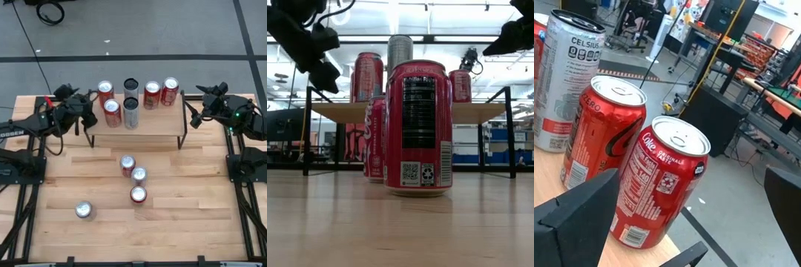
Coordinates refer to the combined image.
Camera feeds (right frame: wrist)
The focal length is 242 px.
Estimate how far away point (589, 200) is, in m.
0.077
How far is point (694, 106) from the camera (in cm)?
252.3
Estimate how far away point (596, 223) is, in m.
0.083
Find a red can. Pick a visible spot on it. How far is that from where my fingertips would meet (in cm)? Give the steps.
Where the fingertips would meet: pixel (695, 175), depth: about 10.9 cm
Red can: pixel (660, 186), depth: about 18.8 cm
Forward = object depth - fingertip depth = 18.8 - 10.9 = 7.9 cm
Right of the fingertips: about -1.9 cm
Down from the fingertips: about 2.2 cm
Distance = sqrt(forward^2 + right^2 + down^2) = sqrt(7.9^2 + (-1.9)^2 + 2.2^2) = 8.4 cm
